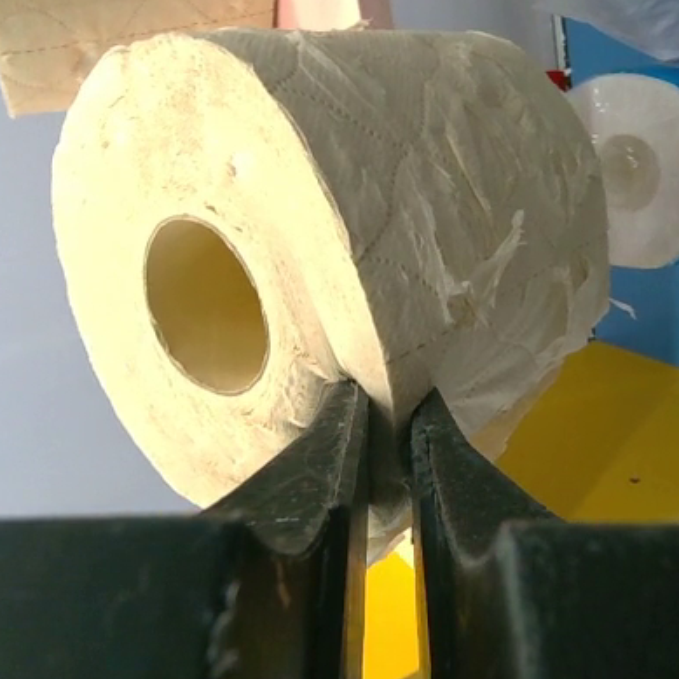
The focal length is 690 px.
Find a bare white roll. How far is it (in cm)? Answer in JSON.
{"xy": [295, 212], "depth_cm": 12.3}
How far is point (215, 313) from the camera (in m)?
0.167
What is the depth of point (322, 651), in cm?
7.0
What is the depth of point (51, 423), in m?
0.611
